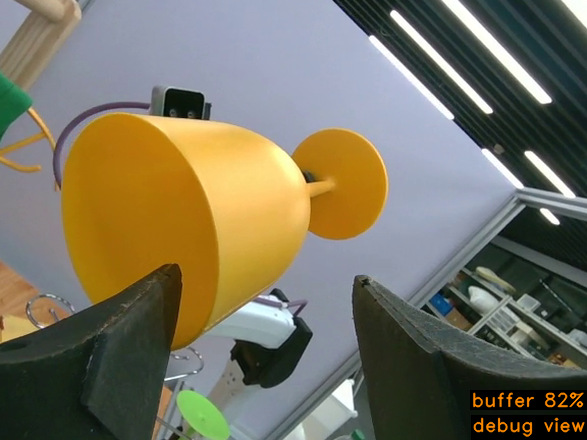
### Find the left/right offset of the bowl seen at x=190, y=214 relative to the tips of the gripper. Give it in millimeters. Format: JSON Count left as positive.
{"left_mm": 28}

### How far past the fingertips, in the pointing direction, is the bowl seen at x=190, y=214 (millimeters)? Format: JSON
{"answer_mm": 15}

